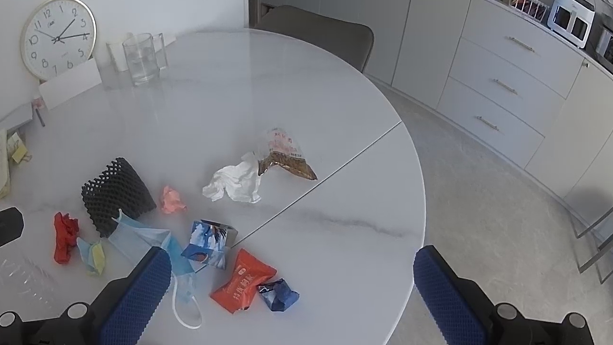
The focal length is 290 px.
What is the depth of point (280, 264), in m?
0.378
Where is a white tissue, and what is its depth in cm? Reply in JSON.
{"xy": [240, 180], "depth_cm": 45.9}
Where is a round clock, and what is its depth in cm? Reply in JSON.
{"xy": [58, 38], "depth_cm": 58.5}
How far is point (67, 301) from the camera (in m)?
0.299
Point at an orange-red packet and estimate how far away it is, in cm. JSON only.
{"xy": [235, 297], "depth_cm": 32.3}
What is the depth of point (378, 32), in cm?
195.4
